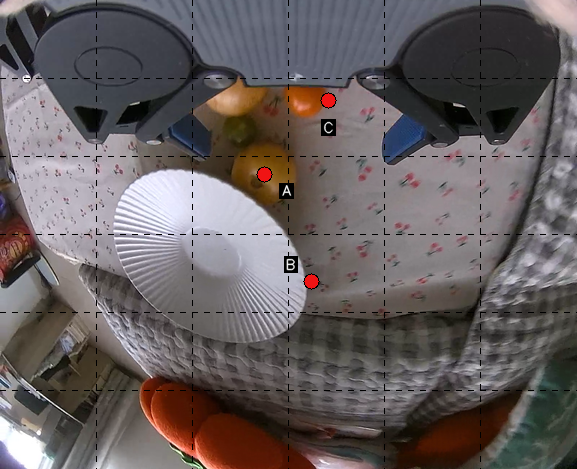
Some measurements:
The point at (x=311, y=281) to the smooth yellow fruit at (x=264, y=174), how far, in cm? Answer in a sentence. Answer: The straight-line distance between the point at (x=311, y=281) and the smooth yellow fruit at (x=264, y=174) is 13.3 centimeters.
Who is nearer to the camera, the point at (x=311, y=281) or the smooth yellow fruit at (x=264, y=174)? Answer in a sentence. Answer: Out of the point at (x=311, y=281) and the smooth yellow fruit at (x=264, y=174), closest to the camera is the smooth yellow fruit at (x=264, y=174).
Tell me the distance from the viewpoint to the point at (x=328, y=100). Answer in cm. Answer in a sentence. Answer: The estimated depth of the point at (x=328, y=100) from the camera is 18.9 centimeters.
